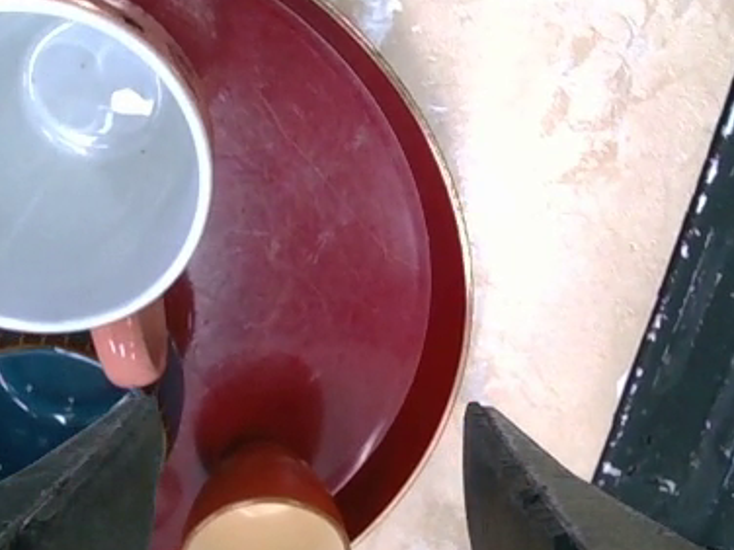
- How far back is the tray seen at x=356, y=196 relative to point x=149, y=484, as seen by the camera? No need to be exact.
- 176 mm.
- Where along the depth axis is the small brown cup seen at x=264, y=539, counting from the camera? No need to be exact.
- 307 mm.
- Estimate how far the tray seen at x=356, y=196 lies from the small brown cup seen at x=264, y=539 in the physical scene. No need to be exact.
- 131 mm.
